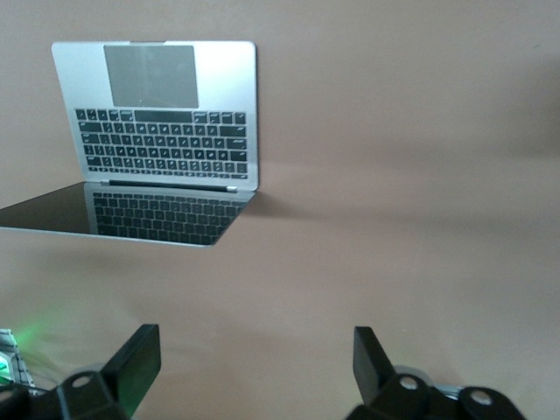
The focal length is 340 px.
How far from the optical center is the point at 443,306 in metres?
0.570

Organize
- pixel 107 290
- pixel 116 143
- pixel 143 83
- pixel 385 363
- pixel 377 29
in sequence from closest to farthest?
pixel 385 363, pixel 377 29, pixel 143 83, pixel 116 143, pixel 107 290

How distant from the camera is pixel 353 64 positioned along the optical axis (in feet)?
1.467

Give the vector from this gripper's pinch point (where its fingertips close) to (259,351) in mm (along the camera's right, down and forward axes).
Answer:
(-34, 219, 508)

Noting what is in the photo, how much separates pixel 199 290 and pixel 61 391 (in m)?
0.549

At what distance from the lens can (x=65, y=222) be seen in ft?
1.311

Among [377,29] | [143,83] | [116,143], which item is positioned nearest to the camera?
[377,29]

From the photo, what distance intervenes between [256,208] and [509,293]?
1.415 feet

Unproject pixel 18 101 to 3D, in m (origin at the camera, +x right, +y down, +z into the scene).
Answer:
(-0.423, -0.177, 0.539)

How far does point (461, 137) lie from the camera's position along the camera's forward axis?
46.2 cm

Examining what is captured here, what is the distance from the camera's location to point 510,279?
532 millimetres

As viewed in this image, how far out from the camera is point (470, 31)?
1.355ft

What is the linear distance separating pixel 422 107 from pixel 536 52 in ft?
0.463

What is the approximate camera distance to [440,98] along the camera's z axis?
1.468 ft

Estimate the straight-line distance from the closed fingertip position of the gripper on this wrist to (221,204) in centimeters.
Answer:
32.6

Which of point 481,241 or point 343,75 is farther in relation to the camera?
point 481,241

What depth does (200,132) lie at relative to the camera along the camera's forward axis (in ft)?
1.664

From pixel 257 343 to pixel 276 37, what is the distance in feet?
1.766

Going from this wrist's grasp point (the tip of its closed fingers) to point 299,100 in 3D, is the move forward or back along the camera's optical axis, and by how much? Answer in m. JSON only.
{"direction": "forward", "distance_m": 0.312}

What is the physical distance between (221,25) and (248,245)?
13.17 inches

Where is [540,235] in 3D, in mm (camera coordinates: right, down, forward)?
(384, 36, 498)

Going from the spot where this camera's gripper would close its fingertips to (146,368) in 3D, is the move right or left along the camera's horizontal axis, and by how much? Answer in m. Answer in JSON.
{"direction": "left", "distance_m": 0.044}

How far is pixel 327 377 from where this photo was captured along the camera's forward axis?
67.2 cm

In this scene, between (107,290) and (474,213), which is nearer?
(474,213)

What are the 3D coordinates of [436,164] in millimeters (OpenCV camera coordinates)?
(220, -68, 481)

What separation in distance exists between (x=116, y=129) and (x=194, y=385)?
0.560 metres
